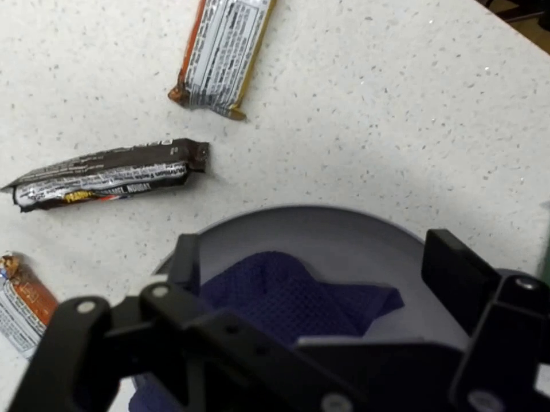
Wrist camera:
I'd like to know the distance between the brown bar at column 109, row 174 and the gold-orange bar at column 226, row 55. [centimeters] Approximately 10.4 cm.
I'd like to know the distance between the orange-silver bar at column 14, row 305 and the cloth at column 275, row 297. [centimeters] Approximately 18.9 cm.
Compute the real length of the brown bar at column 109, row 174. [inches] I'd guess 5.1 in.
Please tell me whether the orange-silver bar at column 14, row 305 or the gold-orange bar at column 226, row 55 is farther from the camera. the orange-silver bar
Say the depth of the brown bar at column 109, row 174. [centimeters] It's about 26.6 cm away.
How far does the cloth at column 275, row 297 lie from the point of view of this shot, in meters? It's roughly 0.268 m from the lens.
